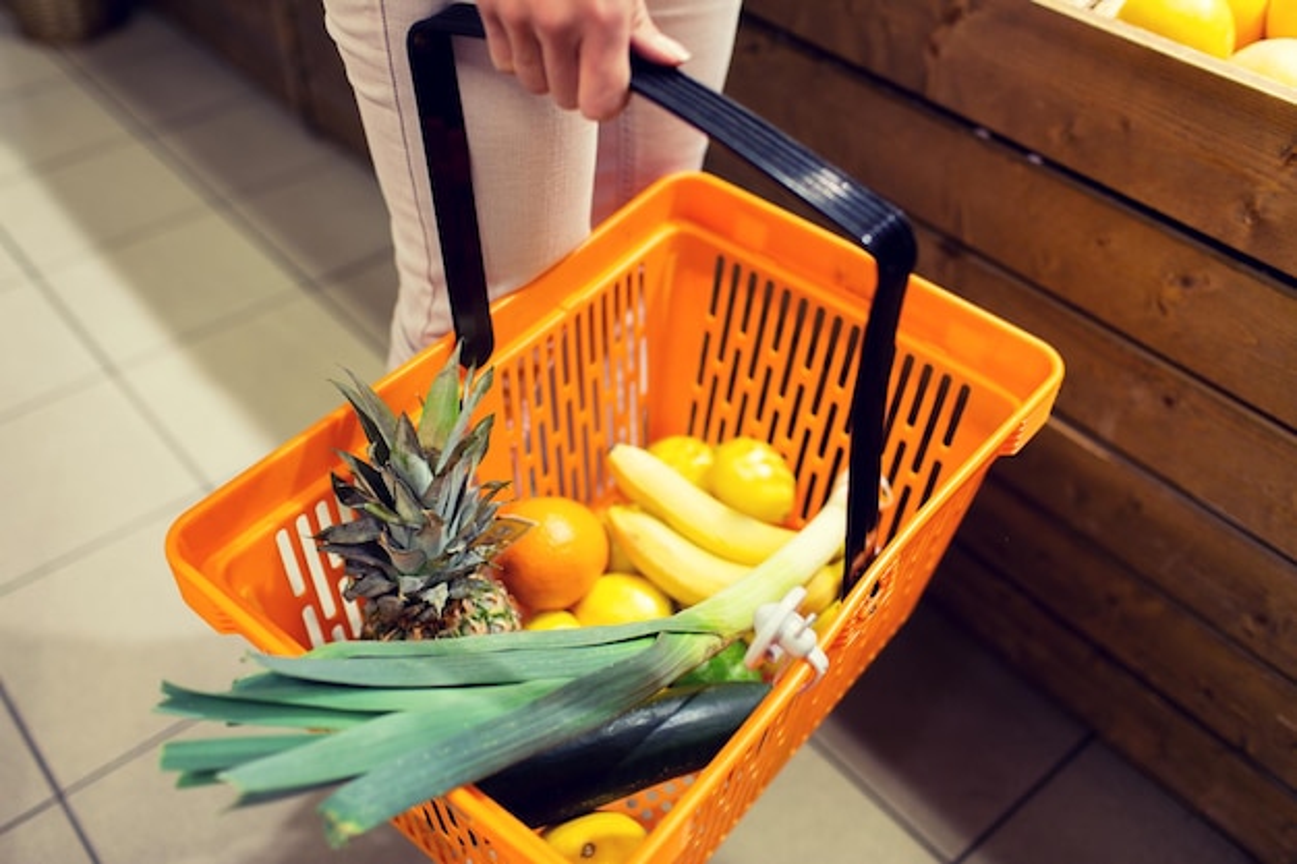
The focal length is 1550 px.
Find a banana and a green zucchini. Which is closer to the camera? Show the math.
Banana: at (693, 508), depth ~ 107.4 cm
Green zucchini: at (626, 753), depth ~ 89.8 cm
Comparison: 89.8 < 107.4
Answer: green zucchini
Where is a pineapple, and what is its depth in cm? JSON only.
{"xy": [423, 516], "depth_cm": 87.7}
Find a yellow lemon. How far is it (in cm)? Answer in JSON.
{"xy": [622, 601], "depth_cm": 104.4}
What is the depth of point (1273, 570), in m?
1.04
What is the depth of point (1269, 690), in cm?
108.6
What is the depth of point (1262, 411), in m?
1.00
